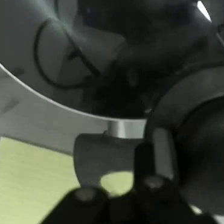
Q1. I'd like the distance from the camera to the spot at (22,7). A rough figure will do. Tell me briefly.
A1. 19 centimetres.

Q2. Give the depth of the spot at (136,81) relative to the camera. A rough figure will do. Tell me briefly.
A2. The depth is 21 centimetres.

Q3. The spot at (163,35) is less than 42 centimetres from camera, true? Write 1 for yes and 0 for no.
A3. 1

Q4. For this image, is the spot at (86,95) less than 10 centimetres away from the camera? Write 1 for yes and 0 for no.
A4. 0

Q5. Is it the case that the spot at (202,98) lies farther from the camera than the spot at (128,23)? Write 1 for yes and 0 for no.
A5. 0

